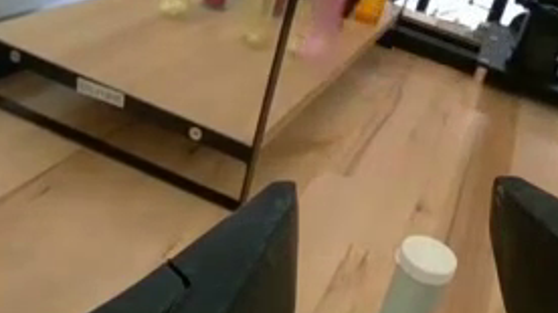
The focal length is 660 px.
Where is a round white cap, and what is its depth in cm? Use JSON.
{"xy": [423, 257], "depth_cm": 30.1}
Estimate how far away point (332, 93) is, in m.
0.597
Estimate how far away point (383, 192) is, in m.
0.466
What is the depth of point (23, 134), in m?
0.407
